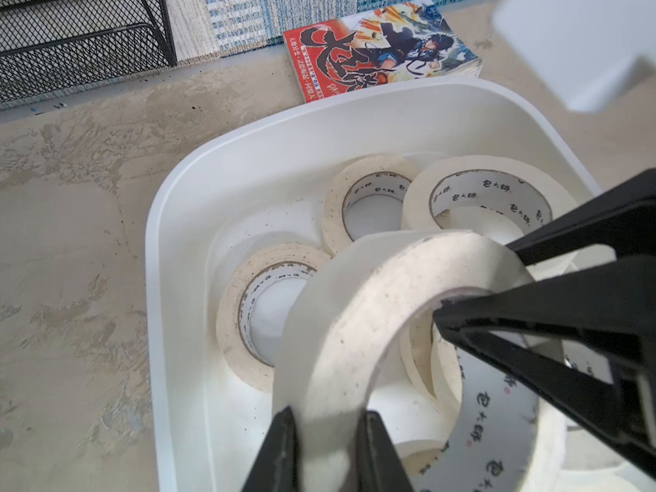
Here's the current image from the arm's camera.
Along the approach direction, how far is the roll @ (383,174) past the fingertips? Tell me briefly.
About 23.5cm.
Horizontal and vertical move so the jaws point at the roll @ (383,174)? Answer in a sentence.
The offset is 5.0cm right and 1.1cm up.
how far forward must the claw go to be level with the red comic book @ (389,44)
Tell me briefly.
37.9cm or so.
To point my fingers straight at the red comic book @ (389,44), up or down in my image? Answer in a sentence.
The answer is up.
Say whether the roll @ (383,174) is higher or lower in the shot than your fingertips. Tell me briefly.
In the shot, the roll @ (383,174) appears higher than the fingertips.
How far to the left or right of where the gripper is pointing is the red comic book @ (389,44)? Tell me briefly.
Probably 7.1cm right.
